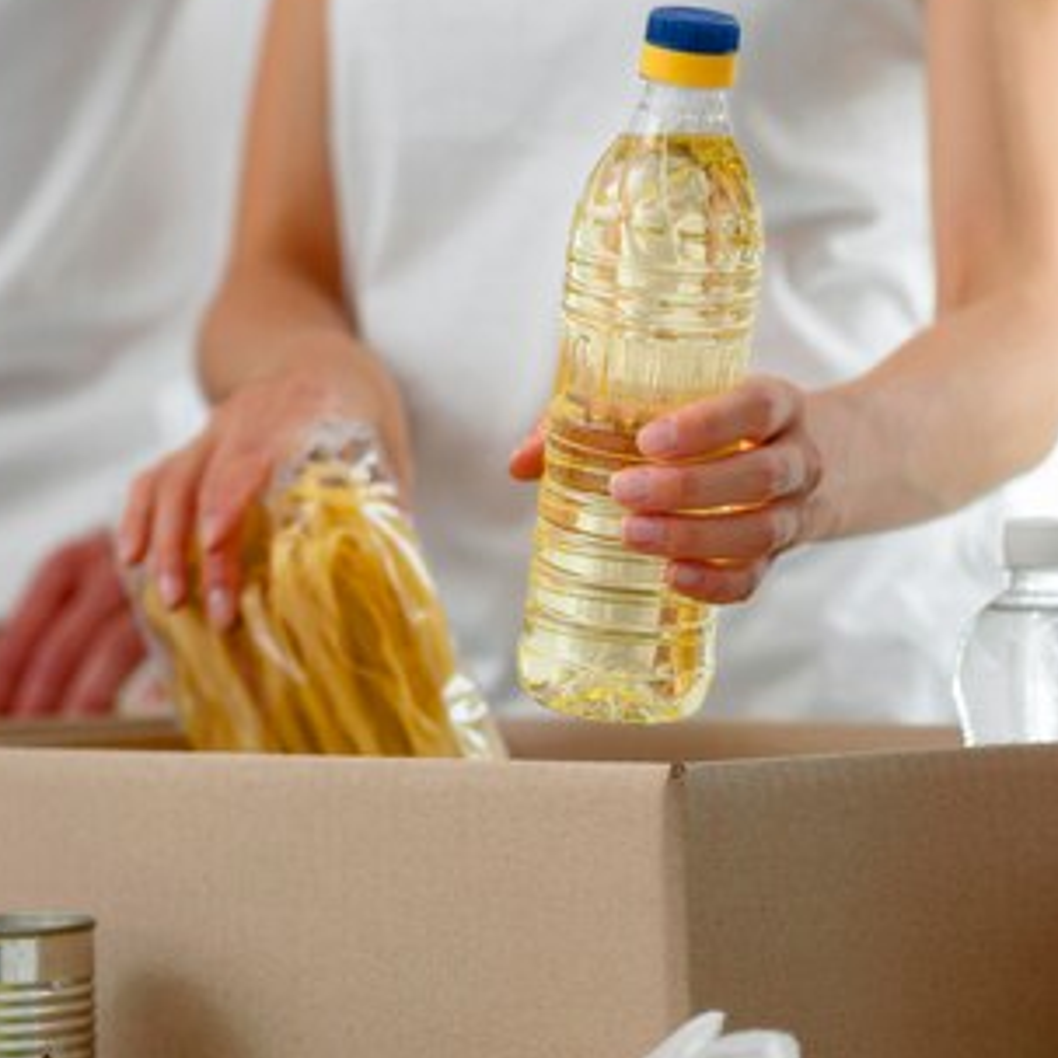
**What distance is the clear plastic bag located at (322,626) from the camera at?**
201.4 cm, roughly.

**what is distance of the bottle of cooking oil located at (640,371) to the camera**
It's roughly 177.7 cm from the lens.

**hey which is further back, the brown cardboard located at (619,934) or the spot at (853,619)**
It's the spot at (853,619).

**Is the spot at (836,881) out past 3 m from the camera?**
No.

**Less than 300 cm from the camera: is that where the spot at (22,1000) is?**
Yes.

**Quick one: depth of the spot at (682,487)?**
175.3 cm, roughly.

